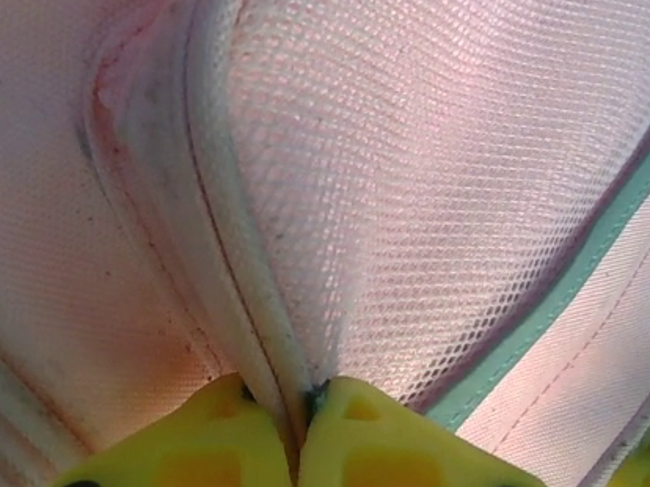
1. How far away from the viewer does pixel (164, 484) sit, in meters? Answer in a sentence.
The range from the camera to pixel (164, 484) is 0.067 meters.
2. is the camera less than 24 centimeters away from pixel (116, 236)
Yep
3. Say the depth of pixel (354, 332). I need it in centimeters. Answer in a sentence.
From the lens, pixel (354, 332) is about 9.3 centimeters away.
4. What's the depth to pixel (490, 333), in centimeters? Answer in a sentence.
Pixel (490, 333) sits 11.9 centimeters from the camera.
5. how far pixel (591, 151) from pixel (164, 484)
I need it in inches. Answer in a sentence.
Taking depth into account, pixel (591, 151) and pixel (164, 484) are 4.3 inches apart.
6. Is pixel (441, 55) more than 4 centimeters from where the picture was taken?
Yep
